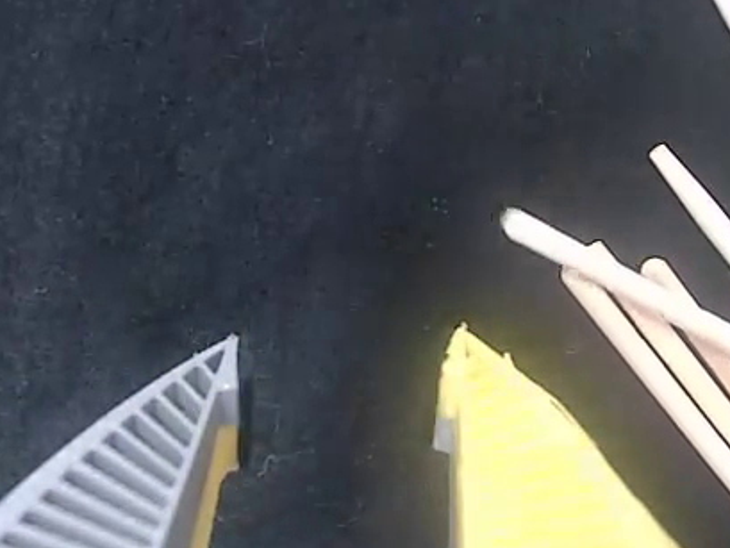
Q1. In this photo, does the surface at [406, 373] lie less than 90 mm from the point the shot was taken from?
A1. No.

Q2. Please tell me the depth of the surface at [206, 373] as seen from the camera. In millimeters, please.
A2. The camera is separated from the surface at [206, 373] by 122 mm.

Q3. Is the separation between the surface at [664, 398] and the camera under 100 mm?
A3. No.

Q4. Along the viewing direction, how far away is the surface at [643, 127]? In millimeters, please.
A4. As far as I can tell, the surface at [643, 127] is 175 mm from the camera.

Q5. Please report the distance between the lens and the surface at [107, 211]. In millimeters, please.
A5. Seen from the camera, the surface at [107, 211] lies at a depth of 170 mm.

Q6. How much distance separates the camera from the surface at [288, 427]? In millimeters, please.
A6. The picture puts the surface at [288, 427] at a depth of 179 mm.

